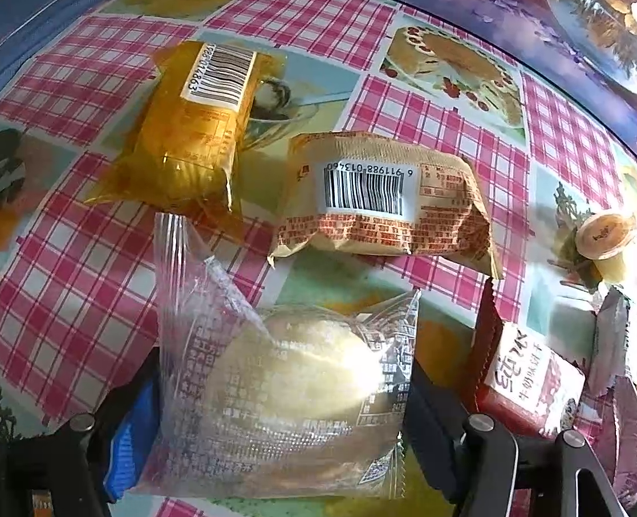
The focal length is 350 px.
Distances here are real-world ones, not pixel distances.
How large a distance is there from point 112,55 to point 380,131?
0.188 meters

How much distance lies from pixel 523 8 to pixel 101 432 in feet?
1.277

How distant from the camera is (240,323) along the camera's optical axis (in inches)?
3.48

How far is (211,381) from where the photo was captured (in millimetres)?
87

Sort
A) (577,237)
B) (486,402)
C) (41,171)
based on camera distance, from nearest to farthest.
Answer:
(486,402)
(41,171)
(577,237)

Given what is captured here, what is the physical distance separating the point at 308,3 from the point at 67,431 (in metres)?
0.307

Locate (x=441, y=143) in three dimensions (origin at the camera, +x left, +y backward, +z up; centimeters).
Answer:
(-7.3, -18.9, 6.6)

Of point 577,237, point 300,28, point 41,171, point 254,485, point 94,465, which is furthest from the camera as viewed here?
point 300,28

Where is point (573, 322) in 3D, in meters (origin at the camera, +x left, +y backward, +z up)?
(-0.149, -0.161, -0.036)

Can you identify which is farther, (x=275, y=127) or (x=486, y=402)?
(x=275, y=127)

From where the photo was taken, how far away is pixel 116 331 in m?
0.123

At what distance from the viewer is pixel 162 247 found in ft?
0.304

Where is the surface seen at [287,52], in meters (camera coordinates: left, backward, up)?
(0.017, -0.197, 0.133)

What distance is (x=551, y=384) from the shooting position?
0.118 m

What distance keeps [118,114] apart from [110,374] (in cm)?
14.0

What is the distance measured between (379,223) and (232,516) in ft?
0.409

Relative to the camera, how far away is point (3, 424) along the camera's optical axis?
0.094 meters

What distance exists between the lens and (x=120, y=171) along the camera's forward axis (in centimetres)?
11.7

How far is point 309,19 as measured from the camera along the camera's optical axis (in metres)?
0.218

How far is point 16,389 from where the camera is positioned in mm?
102

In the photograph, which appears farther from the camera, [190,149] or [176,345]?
[190,149]

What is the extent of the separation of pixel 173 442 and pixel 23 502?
0.050 m
